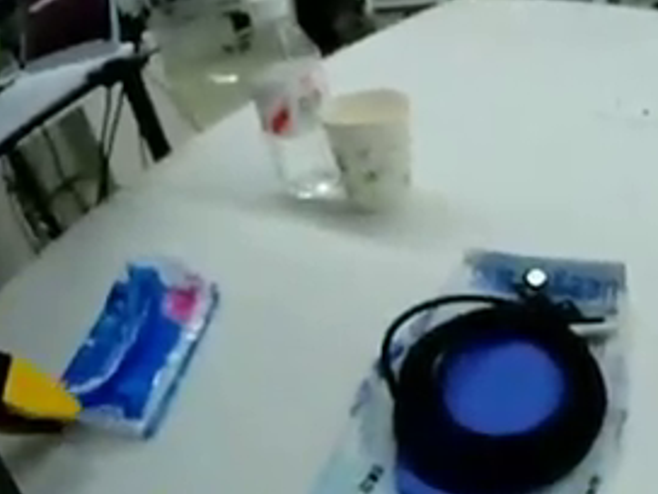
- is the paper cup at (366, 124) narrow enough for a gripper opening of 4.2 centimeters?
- no
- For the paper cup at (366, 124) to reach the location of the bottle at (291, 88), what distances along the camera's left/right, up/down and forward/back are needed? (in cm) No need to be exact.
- left by 6 centimeters, up by 4 centimeters and forward by 2 centimeters
